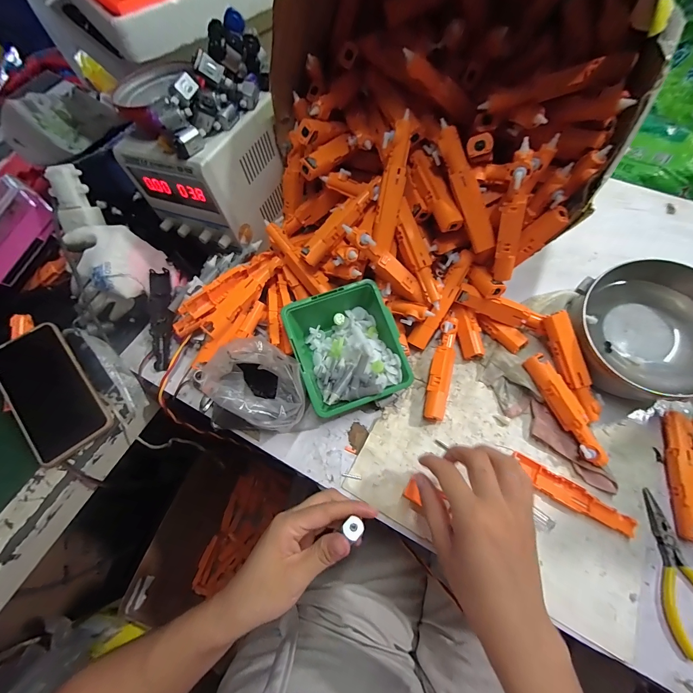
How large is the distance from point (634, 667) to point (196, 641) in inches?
14.02

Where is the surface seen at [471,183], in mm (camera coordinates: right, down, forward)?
(120, -158, 312)

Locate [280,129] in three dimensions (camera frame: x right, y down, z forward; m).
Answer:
(-0.076, -0.249, 0.370)

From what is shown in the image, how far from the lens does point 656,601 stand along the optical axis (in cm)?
28.6

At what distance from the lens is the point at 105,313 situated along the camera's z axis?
0.425m

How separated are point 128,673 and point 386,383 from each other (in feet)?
1.051

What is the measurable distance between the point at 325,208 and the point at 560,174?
0.246m

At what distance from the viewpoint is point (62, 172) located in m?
0.366

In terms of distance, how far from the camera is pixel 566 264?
42.8 cm

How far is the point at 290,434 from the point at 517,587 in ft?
0.766

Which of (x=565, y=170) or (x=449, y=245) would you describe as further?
(x=449, y=245)

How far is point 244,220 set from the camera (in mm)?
375

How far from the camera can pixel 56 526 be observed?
360 mm

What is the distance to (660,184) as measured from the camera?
1.605ft

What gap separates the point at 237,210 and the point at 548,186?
31.6 cm

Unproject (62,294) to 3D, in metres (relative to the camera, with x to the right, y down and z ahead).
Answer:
(-0.384, -0.070, 0.436)

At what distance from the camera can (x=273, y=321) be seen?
1.185 feet

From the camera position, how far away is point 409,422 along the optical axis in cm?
35.8

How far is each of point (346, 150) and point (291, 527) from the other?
15.38 inches

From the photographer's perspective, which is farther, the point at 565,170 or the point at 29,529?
the point at 29,529
